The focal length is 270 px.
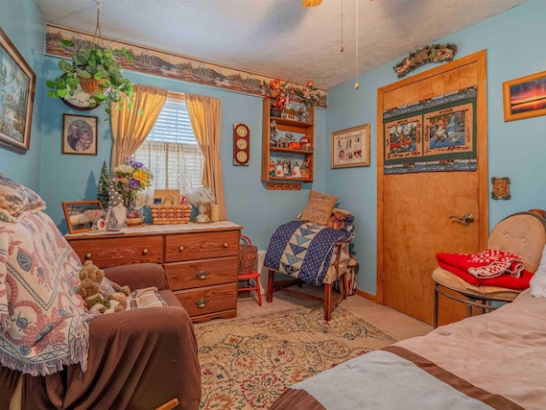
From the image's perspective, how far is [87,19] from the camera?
7.26 ft

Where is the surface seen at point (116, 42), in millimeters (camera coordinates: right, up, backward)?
(-1530, 1583, -2551)

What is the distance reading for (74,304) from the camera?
114cm

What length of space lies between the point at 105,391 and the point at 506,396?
128 centimetres

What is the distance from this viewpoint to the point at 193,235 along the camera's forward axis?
7.77 ft

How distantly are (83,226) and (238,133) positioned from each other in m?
1.87

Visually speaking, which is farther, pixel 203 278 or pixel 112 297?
pixel 203 278

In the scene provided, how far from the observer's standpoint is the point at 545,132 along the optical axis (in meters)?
1.97

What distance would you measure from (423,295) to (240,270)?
1.83 metres

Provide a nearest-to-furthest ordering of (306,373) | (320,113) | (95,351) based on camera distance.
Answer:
(95,351) → (306,373) → (320,113)

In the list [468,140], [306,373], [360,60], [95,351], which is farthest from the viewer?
[360,60]

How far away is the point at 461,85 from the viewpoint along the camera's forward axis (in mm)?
2447

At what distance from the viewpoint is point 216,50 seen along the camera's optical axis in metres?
2.72

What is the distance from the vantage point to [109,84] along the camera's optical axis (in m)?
1.96

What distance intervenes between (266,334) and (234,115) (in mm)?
2392

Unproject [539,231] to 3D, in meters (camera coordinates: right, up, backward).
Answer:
(1.66, -0.17, -1.76)

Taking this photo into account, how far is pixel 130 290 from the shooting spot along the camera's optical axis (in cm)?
176

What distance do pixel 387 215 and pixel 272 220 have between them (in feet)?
4.46

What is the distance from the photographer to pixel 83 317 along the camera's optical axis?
104cm

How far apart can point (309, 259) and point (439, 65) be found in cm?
220

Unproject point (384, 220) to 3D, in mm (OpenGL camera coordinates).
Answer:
(1242, -172, -3086)

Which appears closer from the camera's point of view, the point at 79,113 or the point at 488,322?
the point at 488,322

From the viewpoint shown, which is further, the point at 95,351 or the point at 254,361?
the point at 254,361
